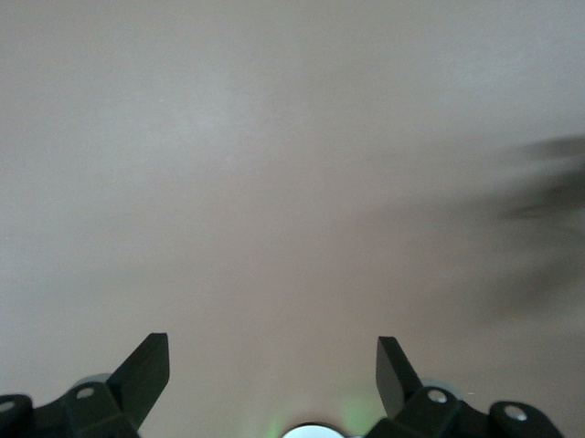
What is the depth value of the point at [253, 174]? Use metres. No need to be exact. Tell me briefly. Looking through the camera, the point at [253, 174] is about 0.57 metres away.
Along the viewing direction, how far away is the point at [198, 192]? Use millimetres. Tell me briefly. The z-distance from the camera to the point at [198, 192] is 582 millimetres.
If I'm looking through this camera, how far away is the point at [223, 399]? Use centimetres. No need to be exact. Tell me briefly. The distance between the lens and the point at [223, 399] is 68 centimetres.
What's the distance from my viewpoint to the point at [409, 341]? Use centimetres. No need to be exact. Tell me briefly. The estimated depth of the point at [409, 341] from the camera is 62 centimetres.
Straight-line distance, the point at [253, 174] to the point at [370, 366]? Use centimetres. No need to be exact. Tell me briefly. Taking depth into account, the point at [253, 174] and the point at [370, 366] are 40 centimetres apart.
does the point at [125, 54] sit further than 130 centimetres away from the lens no
